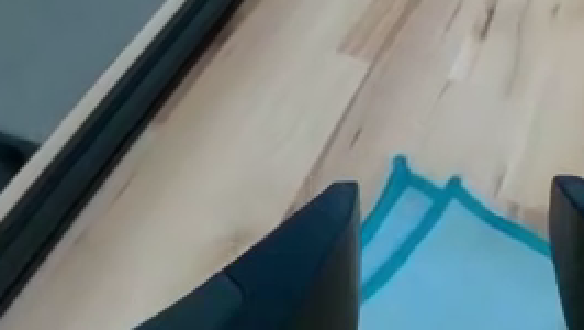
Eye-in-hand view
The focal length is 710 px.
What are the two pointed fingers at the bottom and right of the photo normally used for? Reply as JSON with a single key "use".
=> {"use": "grasping and holding objects"}
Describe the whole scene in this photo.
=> Two dark gripper fingers reach in over a light wooden surface with visible grain. Between them lies a light blue item, seemingly a folded cloth, with a darker teal border. A dark strip runs diagonally along the edge of the wood at the left, with a grey area beyond it.
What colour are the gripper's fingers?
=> Black or very dark
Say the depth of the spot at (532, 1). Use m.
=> Depth: 0.424 meters.
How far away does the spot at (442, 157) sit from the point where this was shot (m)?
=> Looks like 0.372 meters.
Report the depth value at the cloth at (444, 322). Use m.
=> That's 0.309 meters.
